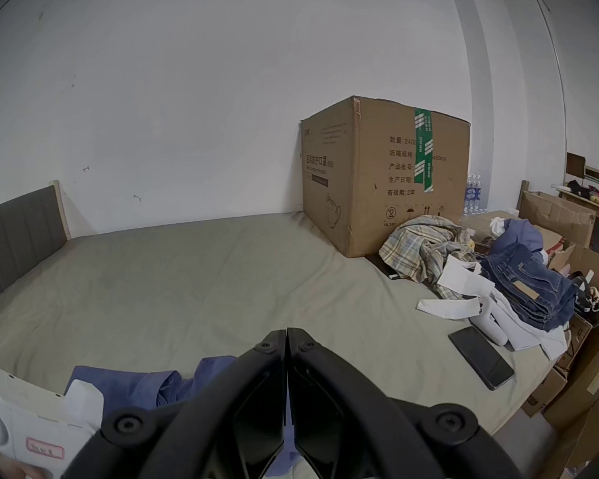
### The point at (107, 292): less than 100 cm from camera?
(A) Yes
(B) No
(A)

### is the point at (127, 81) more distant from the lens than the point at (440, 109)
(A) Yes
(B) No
(B)

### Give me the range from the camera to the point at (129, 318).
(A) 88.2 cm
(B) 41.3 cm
(B)

